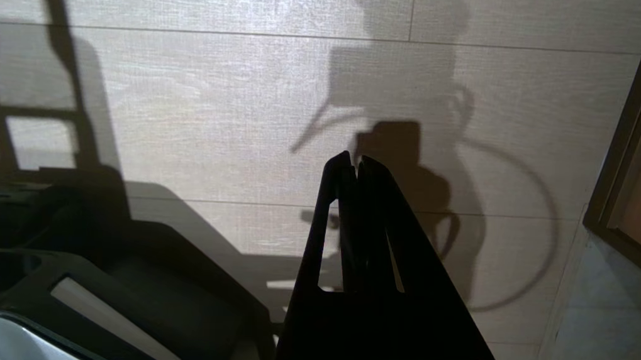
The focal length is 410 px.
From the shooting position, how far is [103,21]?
0.424 meters

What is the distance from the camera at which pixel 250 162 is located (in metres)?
0.478

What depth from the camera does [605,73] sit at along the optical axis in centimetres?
43.0

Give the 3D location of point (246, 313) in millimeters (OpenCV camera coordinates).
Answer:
(-99, 179, 544)

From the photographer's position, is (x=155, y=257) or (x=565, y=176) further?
(x=155, y=257)

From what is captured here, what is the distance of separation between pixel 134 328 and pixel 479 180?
387mm

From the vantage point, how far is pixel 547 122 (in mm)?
450

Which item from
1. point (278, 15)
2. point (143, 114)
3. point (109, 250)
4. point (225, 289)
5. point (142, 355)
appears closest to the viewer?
point (142, 355)

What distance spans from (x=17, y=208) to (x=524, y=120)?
1.752ft

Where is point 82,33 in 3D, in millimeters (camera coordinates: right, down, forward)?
(-251, -155, 430)

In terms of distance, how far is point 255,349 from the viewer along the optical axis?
53.1 centimetres

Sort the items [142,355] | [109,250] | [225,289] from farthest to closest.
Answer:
[225,289]
[109,250]
[142,355]

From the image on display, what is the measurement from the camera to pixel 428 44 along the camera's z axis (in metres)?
0.425

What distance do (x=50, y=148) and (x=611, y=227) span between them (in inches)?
25.74

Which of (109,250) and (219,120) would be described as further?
(109,250)

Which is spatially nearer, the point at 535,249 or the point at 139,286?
the point at 139,286

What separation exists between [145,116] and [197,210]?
4.95 inches

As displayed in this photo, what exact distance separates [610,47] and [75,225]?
0.613 metres

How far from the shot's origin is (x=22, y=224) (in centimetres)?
39.0

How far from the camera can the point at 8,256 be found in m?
0.325

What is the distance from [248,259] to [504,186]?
327mm

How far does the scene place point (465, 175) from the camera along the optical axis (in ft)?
1.558

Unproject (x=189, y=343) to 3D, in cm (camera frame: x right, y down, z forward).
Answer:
(-11.8, 14.7, 36.6)
